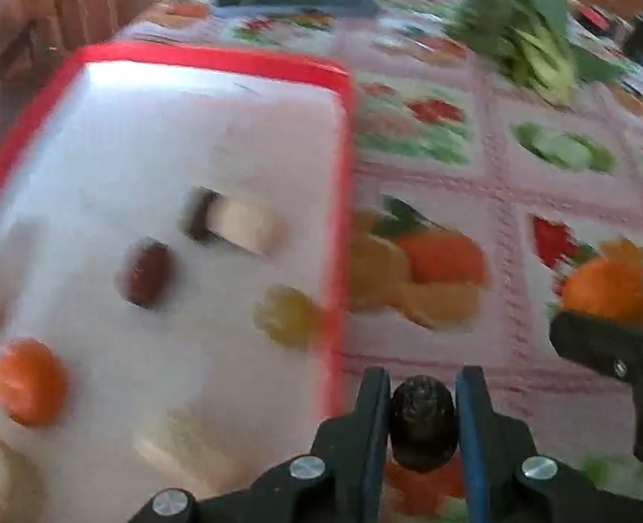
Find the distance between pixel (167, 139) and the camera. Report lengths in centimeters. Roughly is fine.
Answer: The depth is 26cm.
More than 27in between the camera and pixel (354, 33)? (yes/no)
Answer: No.
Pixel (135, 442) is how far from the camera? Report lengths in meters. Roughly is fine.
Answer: Roughly 0.16m from the viewpoint.
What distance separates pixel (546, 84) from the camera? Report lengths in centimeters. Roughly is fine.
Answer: 32cm or so.
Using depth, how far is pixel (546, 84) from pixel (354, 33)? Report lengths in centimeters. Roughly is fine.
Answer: That's roughly 17cm.
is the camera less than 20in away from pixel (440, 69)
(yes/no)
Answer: Yes.
